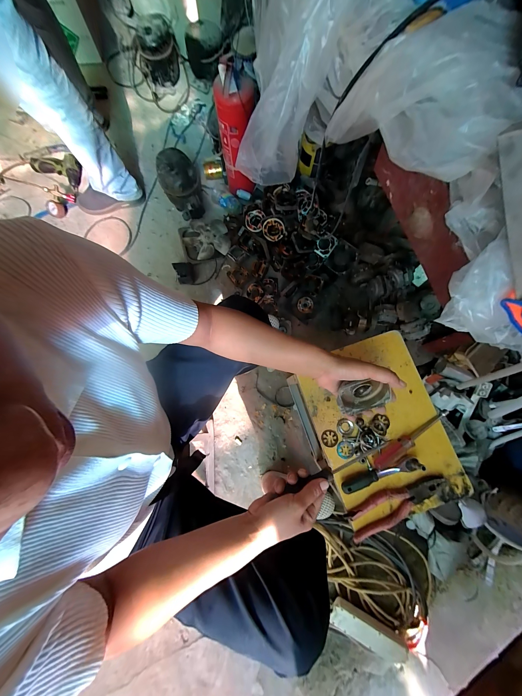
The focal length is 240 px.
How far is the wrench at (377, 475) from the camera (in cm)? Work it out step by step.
Edges: (341, 488), (421, 463)
Physical span across the view ≈ 15.4 cm
Apparent span = √((421 − 341)² + (488 − 463)²) = 84 px
Depth = focal length × physical span / apparent span = 240 × 15.4 / 84 = 44.0 cm
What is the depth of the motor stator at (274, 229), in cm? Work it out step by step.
Edges: (274, 216), (274, 242)
Physical span across the view ≈ 9.7 cm
Apparent span = 242 − 216 = 26 px
Depth = focal length × physical span / apparent span = 240 × 9.7 / 26 = 89.5 cm
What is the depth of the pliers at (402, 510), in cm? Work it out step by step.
Edges: (353, 541), (445, 480)
Physical span across the view ≈ 20.2 cm
Apparent span = √((445 − 353)² + (541 − 480)²) = 110 px
Depth = focal length × physical span / apparent span = 240 × 20.2 / 110 = 44.1 cm
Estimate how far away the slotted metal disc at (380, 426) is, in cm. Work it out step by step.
Edges: (380, 413), (380, 436)
Physical span across the view ≈ 4.4 cm
Apparent span = 436 − 413 = 23 px
Depth = focal length × physical span / apparent span = 240 × 4.4 / 23 = 45.9 cm
